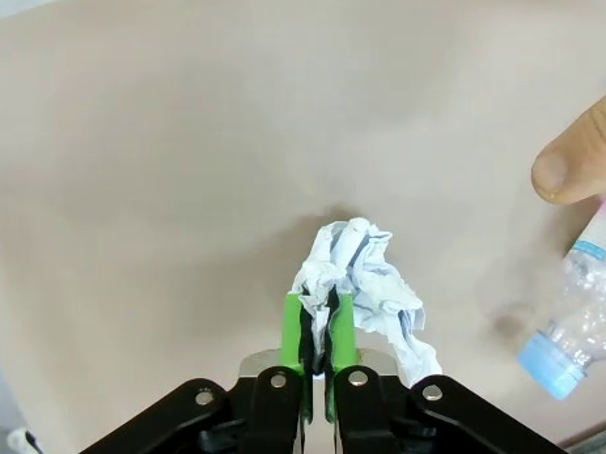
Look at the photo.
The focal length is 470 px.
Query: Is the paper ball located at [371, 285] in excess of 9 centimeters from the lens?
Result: yes
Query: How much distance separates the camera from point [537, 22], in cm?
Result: The estimated depth of point [537, 22] from the camera is 16.3 centimeters.
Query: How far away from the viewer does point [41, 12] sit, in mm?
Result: The camera sees point [41, 12] at a depth of 136 millimeters.
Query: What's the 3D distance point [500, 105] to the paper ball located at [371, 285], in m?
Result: Point [500, 105] and the paper ball located at [371, 285] sit about 0.088 meters from each other.
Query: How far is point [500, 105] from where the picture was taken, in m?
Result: Seen from the camera, point [500, 105] lies at a depth of 0.172 meters.
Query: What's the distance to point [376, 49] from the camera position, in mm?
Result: The z-distance from the camera to point [376, 49] is 159 millimeters.
